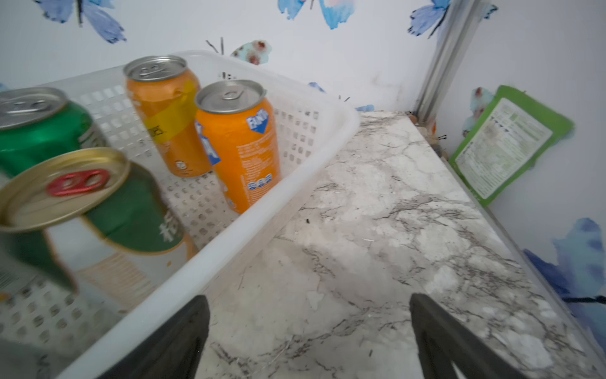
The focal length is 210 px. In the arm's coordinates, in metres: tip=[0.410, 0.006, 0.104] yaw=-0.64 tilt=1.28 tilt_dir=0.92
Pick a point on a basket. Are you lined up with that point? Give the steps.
Basket: at (316, 121)
Spot straight below the gripper: (301, 357)
Error right in the image ≈ 0.011 m
Error up in the image ≈ 0.169 m
Image right, in the arm's axes = (cos(yaw), sin(yaw)) = (cos(-0.64), sin(-0.64)) = (0.802, -0.597)
Image up, in the arm's axes = (-sin(yaw), cos(yaw)) = (0.597, 0.802)
Move = error right × image right + error up × image up = 0.011 × (0.802, -0.597) + 0.169 × (0.597, 0.802) = (0.110, 0.129) m
Target = tip + move = (0.410, 0.006) + (0.110, 0.129) = (0.520, 0.135) m
Distance to move = √(0.110² + 0.129²) = 0.170 m
Lined up (within 0.02 m)? 0.170 ≥ 0.02, so no
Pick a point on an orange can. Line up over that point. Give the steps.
Orange can: at (163, 86)
Spot straight below the gripper: (301, 357)
Error right in the image ≈ -0.131 m
Error up in the image ≈ 0.163 m
Image right, in the arm's axes = (cos(yaw), sin(yaw)) = (cos(-0.64), sin(-0.64)) = (0.802, -0.597)
Image up, in the arm's axes = (-sin(yaw), cos(yaw)) = (0.597, 0.802)
Move = error right × image right + error up × image up = -0.131 × (0.802, -0.597) + 0.163 × (0.597, 0.802) = (-0.008, 0.209) m
Target = tip + move = (0.410, 0.006) + (-0.008, 0.209) = (0.402, 0.215) m
Distance to move = √((-0.008)² + 0.209²) = 0.209 m
Lined up before the move (within 0.02 m)? 0.209 ≥ 0.02, so no
